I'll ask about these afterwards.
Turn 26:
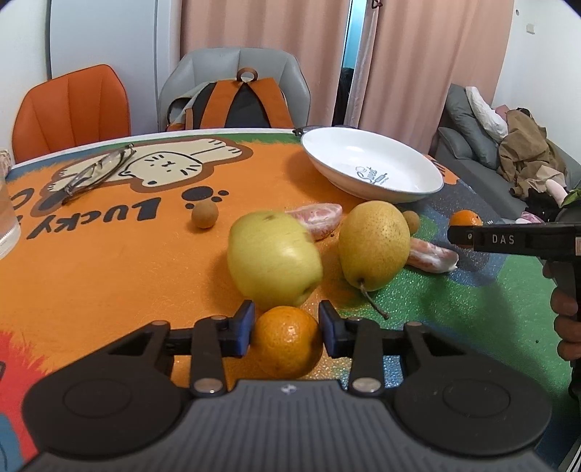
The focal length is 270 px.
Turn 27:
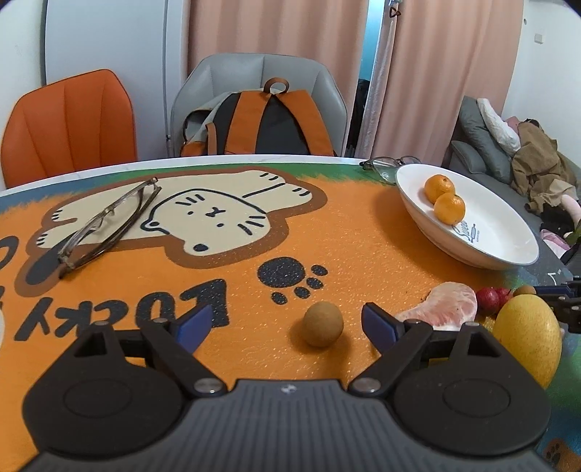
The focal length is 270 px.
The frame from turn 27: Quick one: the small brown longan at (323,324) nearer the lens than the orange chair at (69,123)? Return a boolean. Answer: true
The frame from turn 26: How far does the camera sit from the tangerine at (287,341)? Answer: roughly 4.4 in
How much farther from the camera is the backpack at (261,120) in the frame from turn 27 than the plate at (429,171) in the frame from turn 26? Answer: 9.3 in
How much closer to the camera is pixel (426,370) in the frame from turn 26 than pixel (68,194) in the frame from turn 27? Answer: 8.0 in
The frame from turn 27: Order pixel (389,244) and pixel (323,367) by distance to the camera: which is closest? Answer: pixel (323,367)
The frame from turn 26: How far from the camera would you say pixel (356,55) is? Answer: roughly 52.0 in
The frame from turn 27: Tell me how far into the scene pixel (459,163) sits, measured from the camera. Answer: roughly 65.0 in
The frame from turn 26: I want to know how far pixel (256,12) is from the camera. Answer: roughly 40.7 in
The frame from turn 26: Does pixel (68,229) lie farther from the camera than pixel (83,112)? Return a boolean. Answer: false
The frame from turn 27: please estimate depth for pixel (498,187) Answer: roughly 55.5 in
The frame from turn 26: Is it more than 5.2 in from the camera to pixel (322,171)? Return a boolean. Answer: true
